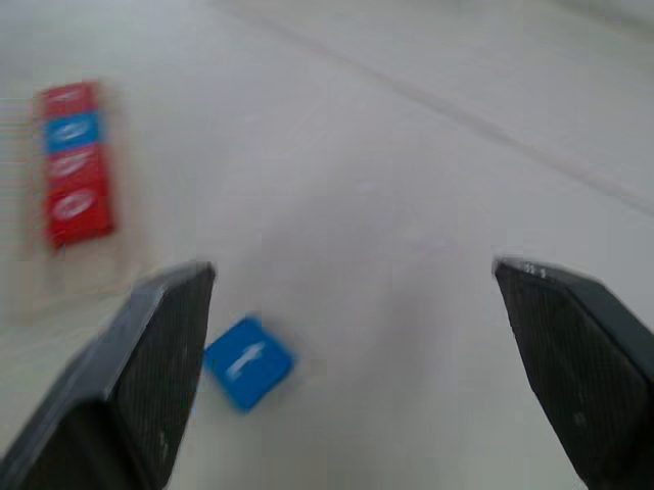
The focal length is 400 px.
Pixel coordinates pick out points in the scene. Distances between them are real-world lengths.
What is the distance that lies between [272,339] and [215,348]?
0.079 feet

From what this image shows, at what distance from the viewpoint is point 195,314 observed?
3.38 inches

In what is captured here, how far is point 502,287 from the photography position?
9.9cm

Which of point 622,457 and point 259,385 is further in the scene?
point 259,385

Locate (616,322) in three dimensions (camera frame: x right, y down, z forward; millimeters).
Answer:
(47, 12, 64)

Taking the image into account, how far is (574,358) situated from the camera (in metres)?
0.069

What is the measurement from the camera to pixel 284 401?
160mm

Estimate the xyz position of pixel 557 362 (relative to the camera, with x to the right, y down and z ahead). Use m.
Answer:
(0.044, 0.022, 0.075)

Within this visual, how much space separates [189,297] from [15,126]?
248 millimetres

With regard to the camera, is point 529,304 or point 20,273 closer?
point 529,304

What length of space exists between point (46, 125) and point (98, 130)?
0.031 m

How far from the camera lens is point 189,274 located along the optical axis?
8.6 centimetres

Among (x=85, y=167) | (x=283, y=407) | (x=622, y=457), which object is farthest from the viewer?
(x=85, y=167)

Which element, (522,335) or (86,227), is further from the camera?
(86,227)

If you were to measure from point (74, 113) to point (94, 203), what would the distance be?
0.257 feet

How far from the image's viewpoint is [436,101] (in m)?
0.272

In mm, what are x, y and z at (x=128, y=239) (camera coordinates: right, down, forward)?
(-99, -3, 205)

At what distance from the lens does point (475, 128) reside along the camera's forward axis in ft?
0.843

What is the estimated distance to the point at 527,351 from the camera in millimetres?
86

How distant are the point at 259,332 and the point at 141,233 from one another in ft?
0.282

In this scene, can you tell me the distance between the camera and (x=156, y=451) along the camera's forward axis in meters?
0.065

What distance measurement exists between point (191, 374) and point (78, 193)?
0.176 meters

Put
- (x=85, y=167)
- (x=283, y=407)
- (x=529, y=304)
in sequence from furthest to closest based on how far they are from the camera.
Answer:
1. (x=85, y=167)
2. (x=283, y=407)
3. (x=529, y=304)
